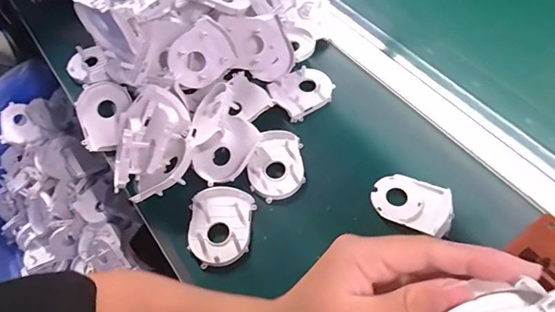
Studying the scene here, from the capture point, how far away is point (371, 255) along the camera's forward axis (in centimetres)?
19.6

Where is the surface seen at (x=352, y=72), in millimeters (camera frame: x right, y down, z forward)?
(113, -126, 585)

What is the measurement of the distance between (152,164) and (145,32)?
0.523 feet

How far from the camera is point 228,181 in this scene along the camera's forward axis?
17.19 inches

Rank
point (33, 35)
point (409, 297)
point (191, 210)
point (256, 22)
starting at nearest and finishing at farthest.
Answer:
point (409, 297), point (191, 210), point (256, 22), point (33, 35)

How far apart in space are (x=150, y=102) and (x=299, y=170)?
189mm

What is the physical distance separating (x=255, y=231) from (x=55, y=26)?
1.746 feet

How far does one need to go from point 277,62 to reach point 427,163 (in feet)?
0.79

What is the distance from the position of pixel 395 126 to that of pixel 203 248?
31.8cm

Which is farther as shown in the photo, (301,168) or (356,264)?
(301,168)

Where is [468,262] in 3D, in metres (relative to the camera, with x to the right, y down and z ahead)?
(0.090, 0.050, 0.182)

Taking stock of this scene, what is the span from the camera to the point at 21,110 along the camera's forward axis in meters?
0.76

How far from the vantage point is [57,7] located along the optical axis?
638 millimetres

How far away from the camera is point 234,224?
41.6 centimetres

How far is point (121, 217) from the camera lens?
25.96 inches

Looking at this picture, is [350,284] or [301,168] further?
[301,168]

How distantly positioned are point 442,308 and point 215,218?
283 millimetres

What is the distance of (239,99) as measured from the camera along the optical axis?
0.50 meters

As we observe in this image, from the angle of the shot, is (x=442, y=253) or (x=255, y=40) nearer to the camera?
(x=442, y=253)

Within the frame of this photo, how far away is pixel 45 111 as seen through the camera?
0.78m

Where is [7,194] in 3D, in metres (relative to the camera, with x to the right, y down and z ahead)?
(-0.552, 0.078, 0.795)

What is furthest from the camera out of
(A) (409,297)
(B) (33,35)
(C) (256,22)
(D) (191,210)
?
(B) (33,35)

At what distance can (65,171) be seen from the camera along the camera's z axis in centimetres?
71.5
